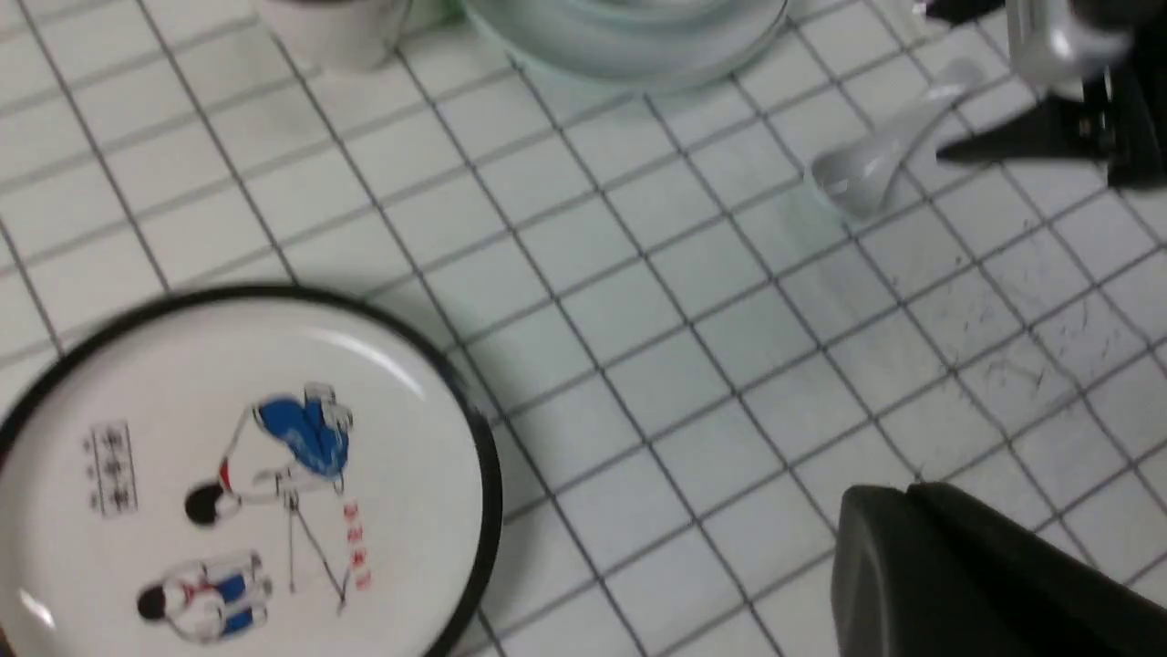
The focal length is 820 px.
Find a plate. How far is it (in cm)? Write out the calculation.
Position in the image: (670, 56)
Endpoints: (504, 46), (767, 46)
Apparent size = 767 - 504 = 263 px
Physical size ~ 13.1 cm
Depth = focal length * physical size / apparent size = 820 * 13.1 / 263 = 40.8 cm
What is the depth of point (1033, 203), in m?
0.420
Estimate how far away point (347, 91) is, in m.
0.391
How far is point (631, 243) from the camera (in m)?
0.384
